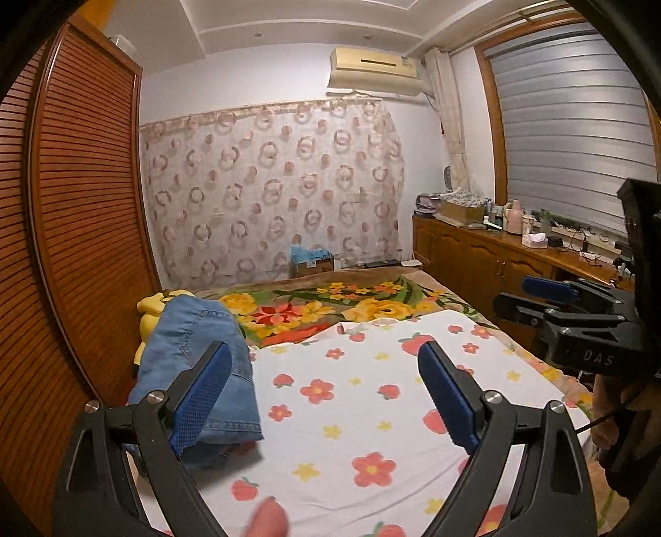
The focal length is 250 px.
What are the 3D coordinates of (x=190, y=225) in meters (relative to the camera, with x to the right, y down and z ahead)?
(-1.097, -0.443, 1.878)

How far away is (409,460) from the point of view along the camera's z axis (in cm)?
24.1

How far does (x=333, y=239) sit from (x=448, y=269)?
3.282 feet

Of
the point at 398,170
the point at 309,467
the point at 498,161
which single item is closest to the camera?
the point at 309,467

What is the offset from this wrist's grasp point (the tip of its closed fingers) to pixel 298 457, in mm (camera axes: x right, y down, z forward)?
(-31, 187, 132)

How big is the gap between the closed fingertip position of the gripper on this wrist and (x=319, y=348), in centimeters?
36.4

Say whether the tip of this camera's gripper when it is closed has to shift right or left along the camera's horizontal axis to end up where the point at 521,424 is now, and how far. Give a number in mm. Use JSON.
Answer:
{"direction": "right", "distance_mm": 70}

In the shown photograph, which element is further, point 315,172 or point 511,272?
point 315,172

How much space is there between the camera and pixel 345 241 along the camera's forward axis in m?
2.206

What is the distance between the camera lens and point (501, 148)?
1430mm

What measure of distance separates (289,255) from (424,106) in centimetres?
194.5

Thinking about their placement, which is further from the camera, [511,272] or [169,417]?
[511,272]

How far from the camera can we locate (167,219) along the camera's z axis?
180.9 cm

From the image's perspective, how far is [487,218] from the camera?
1.609 m

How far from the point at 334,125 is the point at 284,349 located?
1.996 m

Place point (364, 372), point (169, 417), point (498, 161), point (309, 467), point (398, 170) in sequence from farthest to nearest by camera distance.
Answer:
point (398, 170) > point (498, 161) > point (364, 372) > point (309, 467) > point (169, 417)

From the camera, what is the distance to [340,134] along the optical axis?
1.903 metres

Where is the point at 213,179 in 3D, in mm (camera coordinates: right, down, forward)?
(-886, -806, 1809)

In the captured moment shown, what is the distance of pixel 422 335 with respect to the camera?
489 mm

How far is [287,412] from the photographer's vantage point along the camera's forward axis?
1.107 ft

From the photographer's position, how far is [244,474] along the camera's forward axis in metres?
0.235

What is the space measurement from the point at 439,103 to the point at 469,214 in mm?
1103

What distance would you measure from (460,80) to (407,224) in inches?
60.39

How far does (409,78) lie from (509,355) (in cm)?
234.8

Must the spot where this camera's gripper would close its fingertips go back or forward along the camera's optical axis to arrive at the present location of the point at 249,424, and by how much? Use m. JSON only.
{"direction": "forward", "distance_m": 0.139}

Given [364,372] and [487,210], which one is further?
[487,210]

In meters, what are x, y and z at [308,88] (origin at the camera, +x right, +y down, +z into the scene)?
(-0.127, -1.618, 1.723)
